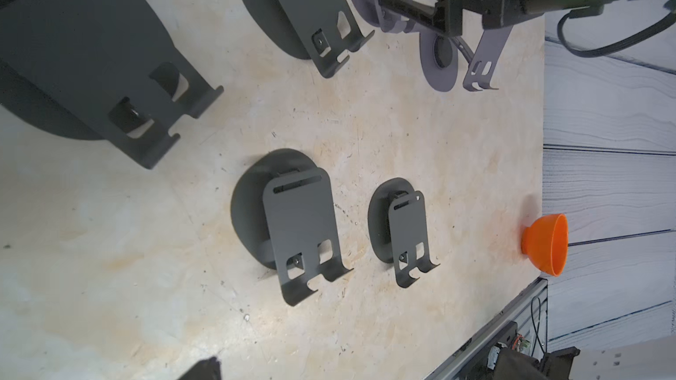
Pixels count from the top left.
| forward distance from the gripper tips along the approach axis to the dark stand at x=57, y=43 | 8 centimetres. |
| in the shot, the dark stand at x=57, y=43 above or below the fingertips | Above. |
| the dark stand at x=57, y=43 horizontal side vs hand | Left. |
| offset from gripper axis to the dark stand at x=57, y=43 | Left by 13 centimetres; up by 9 centimetres. |
